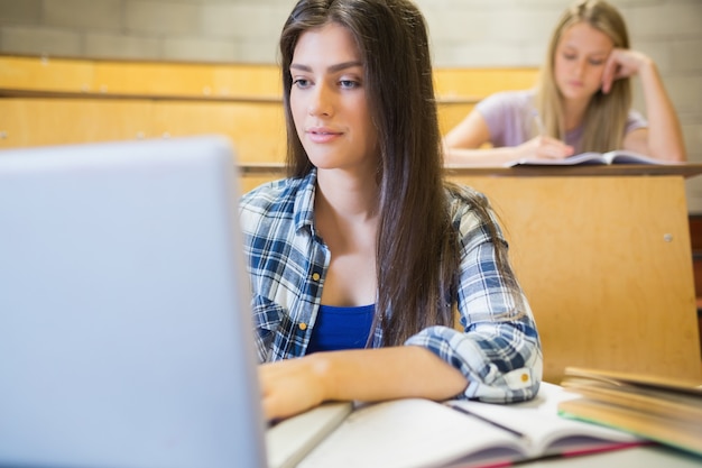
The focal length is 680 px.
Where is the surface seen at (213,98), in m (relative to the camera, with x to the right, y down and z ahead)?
(-0.49, -0.49, 2.44)

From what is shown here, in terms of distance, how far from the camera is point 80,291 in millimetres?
345

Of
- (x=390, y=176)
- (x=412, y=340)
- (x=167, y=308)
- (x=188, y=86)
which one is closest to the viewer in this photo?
(x=167, y=308)

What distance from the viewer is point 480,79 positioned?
3.75m

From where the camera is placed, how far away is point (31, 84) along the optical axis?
345 centimetres

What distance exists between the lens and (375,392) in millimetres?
600

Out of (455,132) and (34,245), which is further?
(455,132)

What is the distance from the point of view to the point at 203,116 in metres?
2.45

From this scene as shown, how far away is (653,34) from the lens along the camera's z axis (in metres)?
3.78

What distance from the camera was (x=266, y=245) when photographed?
3.36 feet

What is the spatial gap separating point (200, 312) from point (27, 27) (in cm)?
382

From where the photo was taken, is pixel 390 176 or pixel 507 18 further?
pixel 507 18

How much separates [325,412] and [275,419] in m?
0.05

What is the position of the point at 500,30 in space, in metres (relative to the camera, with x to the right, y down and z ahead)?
(0.85, -1.15, 3.85)

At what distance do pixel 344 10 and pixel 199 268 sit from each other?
0.71 meters

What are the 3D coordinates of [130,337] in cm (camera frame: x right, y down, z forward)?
(-11, 5, 34)

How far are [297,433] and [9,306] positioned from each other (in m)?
0.22

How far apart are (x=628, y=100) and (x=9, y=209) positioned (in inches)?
82.5

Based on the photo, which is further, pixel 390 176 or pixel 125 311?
pixel 390 176

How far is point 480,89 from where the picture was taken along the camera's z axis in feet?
12.3

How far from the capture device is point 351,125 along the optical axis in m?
0.95

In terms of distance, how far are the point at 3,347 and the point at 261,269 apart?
0.64 metres

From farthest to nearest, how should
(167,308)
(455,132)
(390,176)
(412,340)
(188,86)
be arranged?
(188,86)
(455,132)
(390,176)
(412,340)
(167,308)
